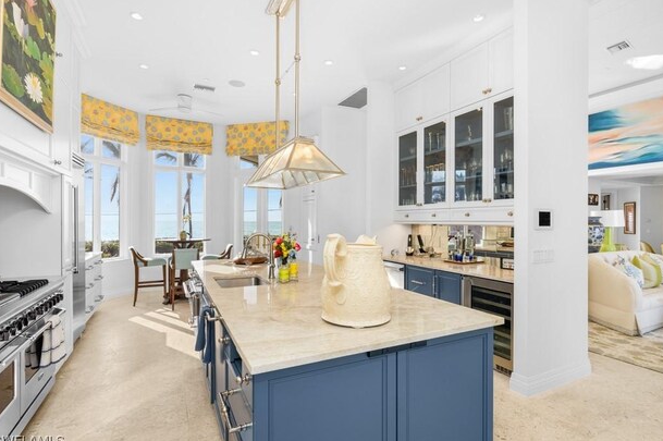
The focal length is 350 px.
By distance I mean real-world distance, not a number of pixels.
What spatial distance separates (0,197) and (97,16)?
72.7 inches

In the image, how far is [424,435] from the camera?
1411 mm

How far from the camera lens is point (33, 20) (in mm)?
2279

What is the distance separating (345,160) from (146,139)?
363cm

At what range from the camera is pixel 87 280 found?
405 cm

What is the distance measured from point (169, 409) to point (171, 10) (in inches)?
131

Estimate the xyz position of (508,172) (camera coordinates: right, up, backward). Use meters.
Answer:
(1.58, 0.43, -3.07)

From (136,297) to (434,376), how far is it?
17.5 ft

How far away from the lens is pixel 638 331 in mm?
3827

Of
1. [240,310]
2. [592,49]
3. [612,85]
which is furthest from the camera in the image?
[612,85]

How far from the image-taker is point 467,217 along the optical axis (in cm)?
352

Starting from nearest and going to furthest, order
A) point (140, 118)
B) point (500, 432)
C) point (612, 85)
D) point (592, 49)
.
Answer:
point (500, 432)
point (592, 49)
point (612, 85)
point (140, 118)

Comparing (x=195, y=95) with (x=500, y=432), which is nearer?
(x=500, y=432)

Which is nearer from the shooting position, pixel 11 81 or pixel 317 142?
pixel 11 81

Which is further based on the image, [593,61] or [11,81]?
[593,61]

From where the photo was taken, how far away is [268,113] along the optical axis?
20.6 ft

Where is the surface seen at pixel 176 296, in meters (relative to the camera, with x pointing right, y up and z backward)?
(-2.50, -1.24, -5.68)

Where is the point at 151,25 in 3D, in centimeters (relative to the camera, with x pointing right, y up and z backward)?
(-175, 190, -343)

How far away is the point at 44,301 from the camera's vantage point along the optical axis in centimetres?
231

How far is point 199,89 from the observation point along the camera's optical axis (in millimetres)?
5039

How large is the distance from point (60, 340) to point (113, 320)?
8.10ft

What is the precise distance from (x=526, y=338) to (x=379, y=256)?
6.13 feet

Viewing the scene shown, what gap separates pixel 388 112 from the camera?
15.1ft
